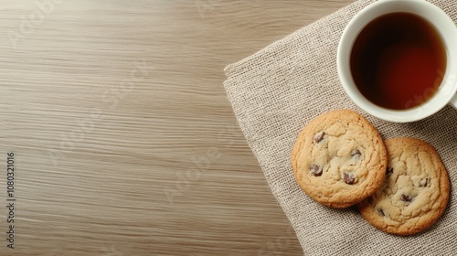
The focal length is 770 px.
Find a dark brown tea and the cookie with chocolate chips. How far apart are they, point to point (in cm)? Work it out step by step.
Dark brown tea: at (398, 61), depth ≈ 56.7 cm
Cookie with chocolate chips: at (339, 159), depth ≈ 58.0 cm
Offset in the image plane ≈ 8.3 cm
Depth offset = 58.0 - 56.7 = 1.3 cm
Distance = √(offset in the image plane² + depth offset²) = √(8.3² + 1.3²) = 8.4 cm
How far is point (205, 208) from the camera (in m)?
0.618
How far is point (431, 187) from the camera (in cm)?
57.4
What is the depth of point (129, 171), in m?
0.625
